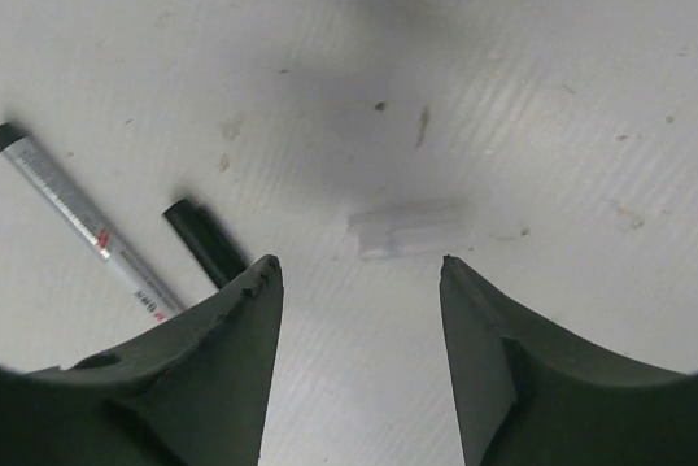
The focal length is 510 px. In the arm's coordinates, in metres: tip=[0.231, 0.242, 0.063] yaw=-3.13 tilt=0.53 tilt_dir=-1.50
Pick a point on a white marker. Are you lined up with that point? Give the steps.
White marker: at (14, 144)
Going straight down, the gripper lands at: (366, 214)
Error right in the image: about -0.127 m
Error up in the image: about 0.027 m
Image right, in the arm's axes = (cos(yaw), sin(yaw)) = (cos(-3.13), sin(-3.13)) = (-1.000, -0.012)
Image up, in the arm's axes = (-sin(yaw), cos(yaw)) = (0.012, -1.000)
Move = error right * image right + error up * image up = -0.127 * (-1.000, -0.012) + 0.027 * (0.012, -1.000) = (0.127, -0.025) m
New position = tip + move = (0.231, 0.242) + (0.127, -0.025) = (0.358, 0.217) m
Distance to move = sqrt(0.127^2 + (-0.025)^2) = 0.129 m
Lined up (within 0.02 m)? 0.129 >= 0.02, so no
